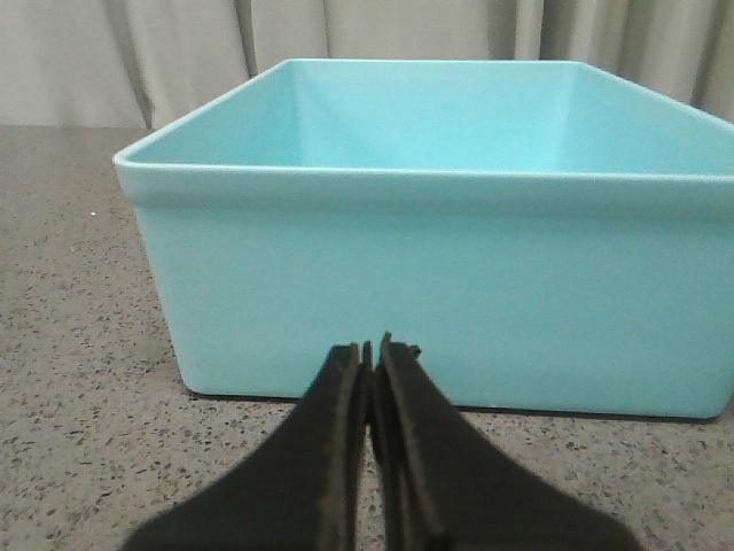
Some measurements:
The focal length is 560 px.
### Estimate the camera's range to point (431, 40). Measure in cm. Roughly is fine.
The camera is 62 centimeters from point (431, 40).

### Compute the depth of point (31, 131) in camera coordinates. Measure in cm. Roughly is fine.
Roughly 67 centimeters from the viewpoint.

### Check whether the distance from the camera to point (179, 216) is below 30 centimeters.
Yes

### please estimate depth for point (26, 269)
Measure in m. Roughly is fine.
That's 0.35 meters.

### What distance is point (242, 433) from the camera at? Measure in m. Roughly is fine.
That's 0.22 meters.

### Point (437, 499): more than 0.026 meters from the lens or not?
Yes

